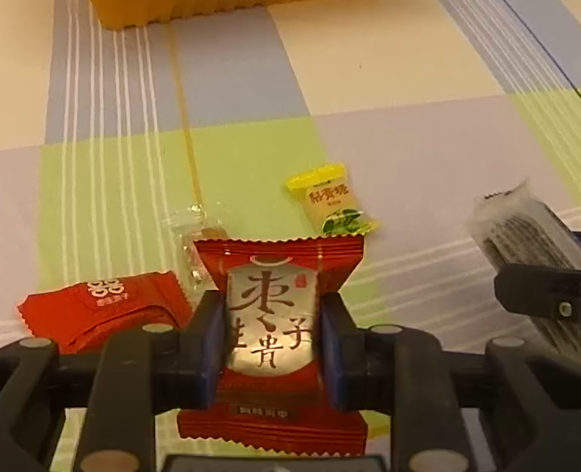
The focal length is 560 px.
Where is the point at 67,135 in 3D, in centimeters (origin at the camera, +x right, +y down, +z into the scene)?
(-11.8, -5.1, 27.6)

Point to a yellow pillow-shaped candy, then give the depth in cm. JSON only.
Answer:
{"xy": [332, 200], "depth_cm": 26.9}

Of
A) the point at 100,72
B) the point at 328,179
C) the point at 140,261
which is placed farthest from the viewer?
the point at 100,72

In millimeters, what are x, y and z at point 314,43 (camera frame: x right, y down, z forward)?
(16, -126, 353)

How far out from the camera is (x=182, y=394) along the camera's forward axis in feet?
0.313

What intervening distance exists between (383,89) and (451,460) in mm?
300

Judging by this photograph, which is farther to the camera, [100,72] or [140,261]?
[100,72]

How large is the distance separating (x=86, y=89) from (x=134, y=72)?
31 millimetres

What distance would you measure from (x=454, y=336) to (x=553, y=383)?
0.168 meters

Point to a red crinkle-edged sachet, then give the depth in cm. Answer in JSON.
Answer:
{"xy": [275, 339], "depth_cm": 14.1}

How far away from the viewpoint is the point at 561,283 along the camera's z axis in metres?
0.182

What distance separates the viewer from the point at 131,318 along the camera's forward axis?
20.2 centimetres

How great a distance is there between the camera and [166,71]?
315 millimetres

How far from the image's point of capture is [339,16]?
1.232 feet

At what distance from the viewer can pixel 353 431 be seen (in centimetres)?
14.3

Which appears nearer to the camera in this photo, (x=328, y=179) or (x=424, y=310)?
(x=424, y=310)

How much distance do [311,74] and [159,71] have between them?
9.3cm

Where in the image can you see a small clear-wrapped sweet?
(194, 228)

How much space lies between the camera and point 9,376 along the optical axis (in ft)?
0.284

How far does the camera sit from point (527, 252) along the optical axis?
0.686 feet

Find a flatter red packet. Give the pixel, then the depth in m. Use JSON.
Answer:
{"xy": [106, 306], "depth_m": 0.202}
